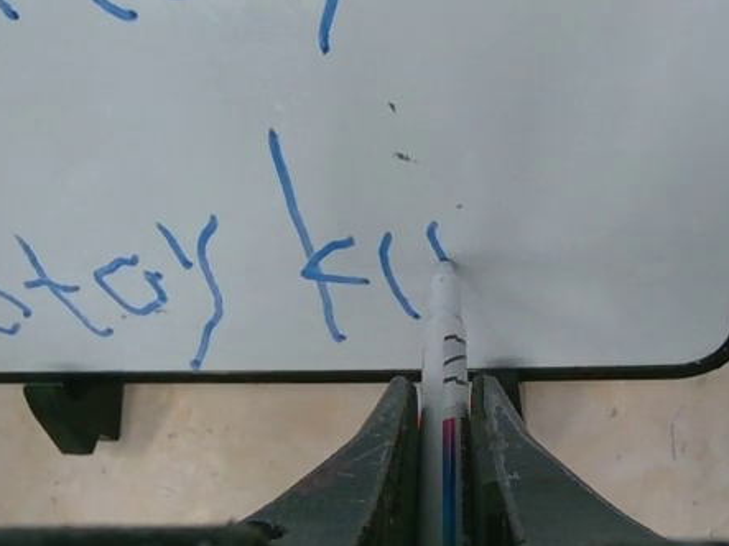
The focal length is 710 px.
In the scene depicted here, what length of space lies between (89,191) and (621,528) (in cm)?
18.9

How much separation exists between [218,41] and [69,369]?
149 millimetres

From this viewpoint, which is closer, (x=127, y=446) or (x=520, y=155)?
(x=520, y=155)

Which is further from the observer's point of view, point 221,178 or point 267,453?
point 267,453

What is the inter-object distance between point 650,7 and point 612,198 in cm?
4.9

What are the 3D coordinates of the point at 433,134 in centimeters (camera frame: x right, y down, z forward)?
(1.8, -3.5, 18.0)

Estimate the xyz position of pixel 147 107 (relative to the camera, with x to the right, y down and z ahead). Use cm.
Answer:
(-5.5, -4.3, 19.6)

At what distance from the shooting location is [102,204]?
0.726 ft

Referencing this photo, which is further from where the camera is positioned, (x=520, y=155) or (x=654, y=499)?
(x=654, y=499)

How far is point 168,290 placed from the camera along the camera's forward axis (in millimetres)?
237

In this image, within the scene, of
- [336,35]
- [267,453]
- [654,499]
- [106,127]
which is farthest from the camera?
[267,453]

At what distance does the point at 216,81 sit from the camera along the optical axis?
186 mm

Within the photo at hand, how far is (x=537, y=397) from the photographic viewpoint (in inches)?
9.61

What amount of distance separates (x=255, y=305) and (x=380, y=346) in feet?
0.136

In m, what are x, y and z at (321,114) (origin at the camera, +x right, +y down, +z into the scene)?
(-0.010, -0.040, 0.185)

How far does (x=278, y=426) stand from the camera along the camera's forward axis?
0.878 ft

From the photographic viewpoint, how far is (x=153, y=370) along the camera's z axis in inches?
10.37

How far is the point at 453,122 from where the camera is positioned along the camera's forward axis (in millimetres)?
177

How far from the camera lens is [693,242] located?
0.180m

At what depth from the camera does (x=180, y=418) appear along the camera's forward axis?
0.280 meters

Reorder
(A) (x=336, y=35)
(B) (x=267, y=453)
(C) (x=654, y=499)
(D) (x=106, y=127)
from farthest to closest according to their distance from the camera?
(B) (x=267, y=453), (C) (x=654, y=499), (D) (x=106, y=127), (A) (x=336, y=35)
